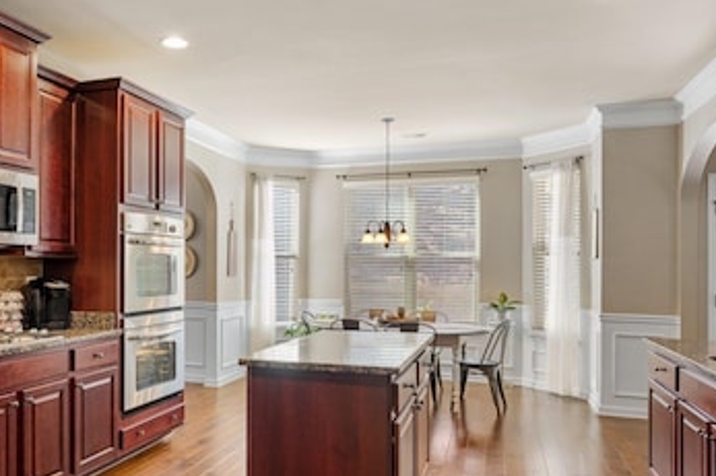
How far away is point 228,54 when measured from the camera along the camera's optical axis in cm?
425

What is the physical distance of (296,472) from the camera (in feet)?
8.81

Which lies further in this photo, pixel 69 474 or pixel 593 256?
pixel 593 256

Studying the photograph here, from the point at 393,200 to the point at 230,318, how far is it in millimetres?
2453

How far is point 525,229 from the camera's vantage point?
7.35m

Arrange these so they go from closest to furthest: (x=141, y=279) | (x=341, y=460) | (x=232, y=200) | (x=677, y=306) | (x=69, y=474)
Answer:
(x=341, y=460)
(x=69, y=474)
(x=141, y=279)
(x=677, y=306)
(x=232, y=200)

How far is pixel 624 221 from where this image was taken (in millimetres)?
5828

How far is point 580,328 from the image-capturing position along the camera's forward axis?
21.4 ft

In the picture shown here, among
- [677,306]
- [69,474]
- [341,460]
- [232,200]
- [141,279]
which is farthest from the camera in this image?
[232,200]

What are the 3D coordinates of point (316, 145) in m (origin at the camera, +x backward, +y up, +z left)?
(-7.53, 1.10, 0.53)

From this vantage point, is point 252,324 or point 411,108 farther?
point 252,324

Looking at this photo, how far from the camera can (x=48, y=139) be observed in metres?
3.68

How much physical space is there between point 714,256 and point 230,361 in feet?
15.7

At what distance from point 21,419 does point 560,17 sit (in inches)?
144

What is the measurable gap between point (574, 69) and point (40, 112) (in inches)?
144

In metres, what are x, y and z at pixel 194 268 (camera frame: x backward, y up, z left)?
(-6.86, -0.35, 1.85)

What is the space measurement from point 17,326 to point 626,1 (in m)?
3.88

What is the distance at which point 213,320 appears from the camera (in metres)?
6.71

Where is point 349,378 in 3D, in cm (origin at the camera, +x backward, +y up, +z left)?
(-265, -60, 5)

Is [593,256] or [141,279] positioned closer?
[141,279]

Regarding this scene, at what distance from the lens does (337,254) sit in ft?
25.9

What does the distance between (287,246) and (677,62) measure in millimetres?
4611

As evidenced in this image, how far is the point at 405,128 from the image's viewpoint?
664 cm
